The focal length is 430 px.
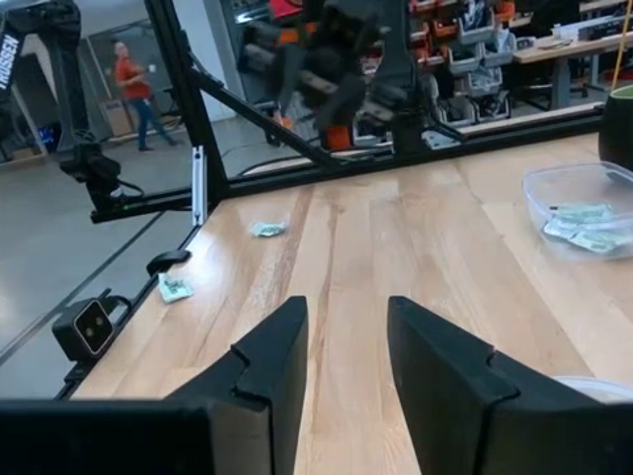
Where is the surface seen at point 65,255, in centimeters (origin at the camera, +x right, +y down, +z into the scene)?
(-182.5, 13.0, 301.3)

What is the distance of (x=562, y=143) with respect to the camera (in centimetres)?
67.3

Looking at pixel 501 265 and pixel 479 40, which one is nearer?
pixel 501 265

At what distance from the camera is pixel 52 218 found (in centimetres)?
388.4

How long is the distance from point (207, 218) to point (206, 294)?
0.260 meters

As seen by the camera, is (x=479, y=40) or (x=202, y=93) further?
(x=479, y=40)

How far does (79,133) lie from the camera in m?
0.743

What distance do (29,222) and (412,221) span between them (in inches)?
175.25

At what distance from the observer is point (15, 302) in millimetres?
2499

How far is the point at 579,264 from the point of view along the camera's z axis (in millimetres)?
392

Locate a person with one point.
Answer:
(131, 86)

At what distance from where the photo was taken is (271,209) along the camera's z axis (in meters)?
0.698

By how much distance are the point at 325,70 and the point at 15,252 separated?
3.768 meters

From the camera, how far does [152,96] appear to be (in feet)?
14.014

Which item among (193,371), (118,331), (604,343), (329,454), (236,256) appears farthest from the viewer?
(236,256)

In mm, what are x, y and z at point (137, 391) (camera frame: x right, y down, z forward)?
(-156, 134, 364)

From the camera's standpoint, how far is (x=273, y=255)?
0.544 meters

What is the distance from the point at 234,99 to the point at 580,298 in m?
0.596
